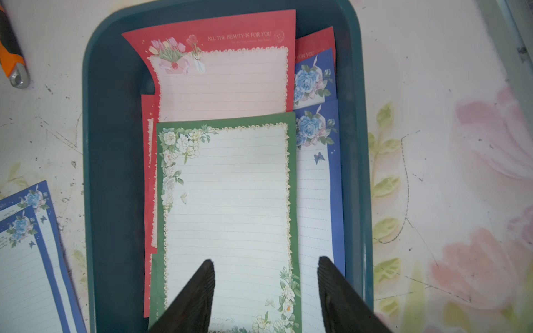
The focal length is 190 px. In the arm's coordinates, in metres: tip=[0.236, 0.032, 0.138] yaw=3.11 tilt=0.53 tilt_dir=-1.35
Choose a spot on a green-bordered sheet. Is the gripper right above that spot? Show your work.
Green-bordered sheet: at (228, 201)
Spot straight below the gripper: (279, 218)
Offset right in the image ~ -0.060 m
Offset up in the image ~ 0.015 m
Image right, in the arm's axes = (cos(yaw), sin(yaw)) = (cos(3.11), sin(3.11)) = (-1.000, 0.032)
Image up, in the arm's axes = (-sin(yaw), cos(yaw)) = (-0.032, -1.000)
Move = offset right * image right + offset up * image up = -0.060 * (-1.000, 0.032) + 0.015 * (-0.032, -1.000) = (0.060, -0.017) m
Goal = tip + move = (0.236, 0.032) + (0.060, -0.017) = (0.296, 0.015) m
Length of the move = sqrt(0.060**2 + (-0.017)**2) = 0.062 m
Lined up (within 0.02 m)? 0.062 >= 0.02, so no
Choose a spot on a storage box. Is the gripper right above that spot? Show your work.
Storage box: at (115, 173)
Spot straight below the gripper: (279, 218)
Offset right in the image ~ -0.171 m
Offset up in the image ~ 0.045 m
Image right, in the arm's axes = (cos(yaw), sin(yaw)) = (cos(3.11), sin(3.11)) = (-1.000, 0.032)
Image up, in the arm's axes = (-sin(yaw), cos(yaw)) = (-0.032, -1.000)
Move = offset right * image right + offset up * image up = -0.171 * (-1.000, 0.032) + 0.045 * (-0.032, -1.000) = (0.170, -0.050) m
Goal = tip + move = (0.236, 0.032) + (0.170, -0.050) = (0.406, -0.018) m
Length of the move = sqrt(0.170**2 + (-0.050)**2) = 0.177 m
Lined up (within 0.02 m)? 0.177 >= 0.02, so no
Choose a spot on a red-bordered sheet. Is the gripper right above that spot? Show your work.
Red-bordered sheet: at (224, 83)
Spot straight below the gripper: (279, 218)
Offset right in the image ~ -0.061 m
Offset up in the image ~ 0.140 m
Image right, in the arm's axes = (cos(yaw), sin(yaw)) = (cos(3.11), sin(3.11)) = (-1.000, 0.032)
Image up, in the arm's axes = (-sin(yaw), cos(yaw)) = (-0.032, -1.000)
Move = offset right * image right + offset up * image up = -0.061 * (-1.000, 0.032) + 0.140 * (-0.032, -1.000) = (0.057, -0.142) m
Goal = tip + move = (0.236, 0.032) + (0.057, -0.142) = (0.293, -0.110) m
Length of the move = sqrt(0.057**2 + (-0.142)**2) = 0.153 m
Lined up (within 0.02 m)? 0.153 >= 0.02, so no
